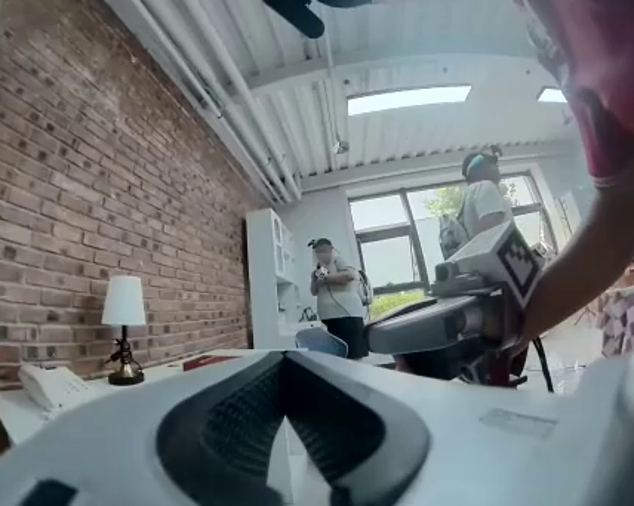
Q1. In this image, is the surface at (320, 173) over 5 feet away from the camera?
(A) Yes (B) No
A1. A

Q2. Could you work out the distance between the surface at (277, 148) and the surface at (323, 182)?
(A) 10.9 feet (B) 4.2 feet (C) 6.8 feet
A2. B

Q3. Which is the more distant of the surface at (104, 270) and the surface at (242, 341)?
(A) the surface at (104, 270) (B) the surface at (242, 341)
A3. B

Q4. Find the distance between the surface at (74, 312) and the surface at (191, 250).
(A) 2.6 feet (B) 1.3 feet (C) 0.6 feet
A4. A

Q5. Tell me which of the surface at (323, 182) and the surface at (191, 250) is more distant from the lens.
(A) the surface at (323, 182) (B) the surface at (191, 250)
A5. A

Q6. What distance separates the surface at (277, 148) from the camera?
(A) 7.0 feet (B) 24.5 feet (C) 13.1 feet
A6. A

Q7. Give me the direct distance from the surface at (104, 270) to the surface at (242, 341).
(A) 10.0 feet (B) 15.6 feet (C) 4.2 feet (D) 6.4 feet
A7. C

